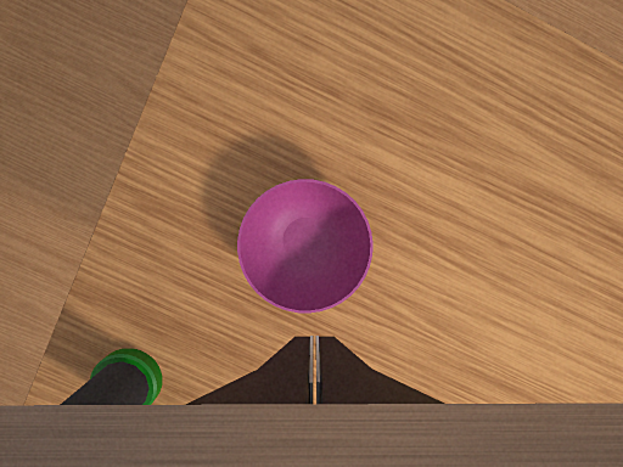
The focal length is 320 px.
how far away is the bowl at (304, 246) from the camera in this shot
about 42.6 cm

Need depth of the surface at (280, 94) from the camera.
about 40.8 cm

Compute the norm of the vector from the surface at (280, 94) to the bowl at (304, 246).
about 19.6 cm

the surface at (3, 175) further than 50 cm from cam
Return a boolean.
true

How far is the surface at (544, 198) from the surface at (346, 234)?
about 26.6 cm

Identify whichever of the surface at (323, 320) and the surface at (60, 231) lies farther from the camera.
the surface at (60, 231)

Next, the distance between the surface at (3, 175) and the surface at (579, 181).
about 173.3 cm

